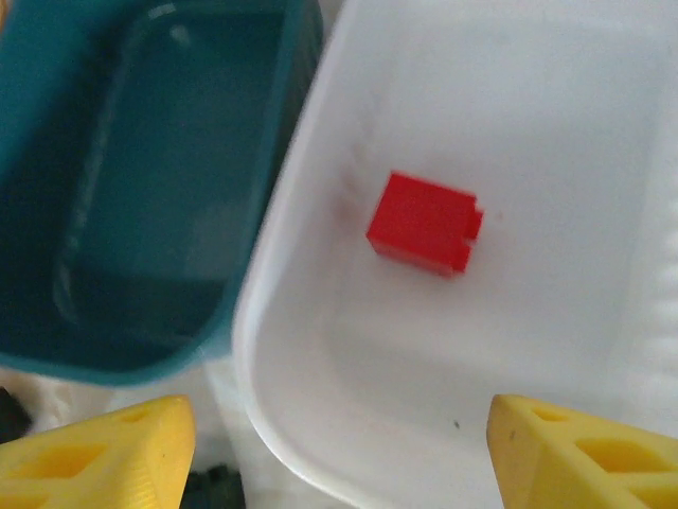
whether pixel [228, 32] is farther from the viewer than pixel [534, 41]
Answer:
yes
Determine whether pixel [155, 335] is positioned at a distance of less than 40 centimeters from the camera.
Answer:
yes
Tell me the distance from the viewpoint to pixel [563, 304].
Answer:
Roughly 18.3 centimeters from the viewpoint.
How far is pixel [341, 73] from me, looking through this camera?
Answer:
Its depth is about 17.2 centimeters.
What distance separates pixel [498, 317] from the camera?
Answer:
Roughly 18.8 centimeters.
